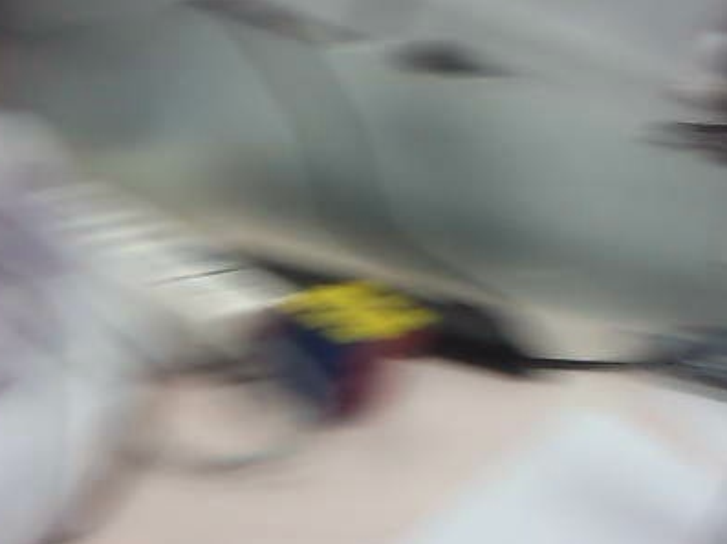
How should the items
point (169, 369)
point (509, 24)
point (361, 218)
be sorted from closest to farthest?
point (169, 369), point (361, 218), point (509, 24)

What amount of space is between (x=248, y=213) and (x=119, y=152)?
109 mm

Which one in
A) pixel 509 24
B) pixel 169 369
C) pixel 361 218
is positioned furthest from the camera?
pixel 509 24

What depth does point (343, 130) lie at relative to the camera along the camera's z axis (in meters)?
0.66

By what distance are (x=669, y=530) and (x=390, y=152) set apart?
351mm

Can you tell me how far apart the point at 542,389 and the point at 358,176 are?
0.23 meters

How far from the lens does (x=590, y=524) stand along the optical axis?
45.3 cm

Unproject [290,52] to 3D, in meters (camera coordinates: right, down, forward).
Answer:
(-0.055, -0.166, 0.633)

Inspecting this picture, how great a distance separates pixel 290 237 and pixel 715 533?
15.37 inches

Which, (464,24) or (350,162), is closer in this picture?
(350,162)

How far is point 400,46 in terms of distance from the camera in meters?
0.81

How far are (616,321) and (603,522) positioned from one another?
0.32 meters

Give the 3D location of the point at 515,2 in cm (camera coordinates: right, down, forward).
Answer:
(14.3, -25.3, 77.8)

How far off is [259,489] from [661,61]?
1.910ft

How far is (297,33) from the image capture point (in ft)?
2.06

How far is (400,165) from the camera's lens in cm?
67.5

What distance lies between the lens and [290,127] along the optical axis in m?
0.66

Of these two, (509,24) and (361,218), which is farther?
(509,24)

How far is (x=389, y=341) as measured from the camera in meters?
0.45

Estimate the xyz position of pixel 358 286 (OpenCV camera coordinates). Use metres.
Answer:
(-0.003, 0.009, 0.502)

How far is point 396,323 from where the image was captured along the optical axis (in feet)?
1.55

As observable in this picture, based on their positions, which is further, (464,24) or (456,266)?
(464,24)

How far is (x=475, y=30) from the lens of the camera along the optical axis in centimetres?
79.0
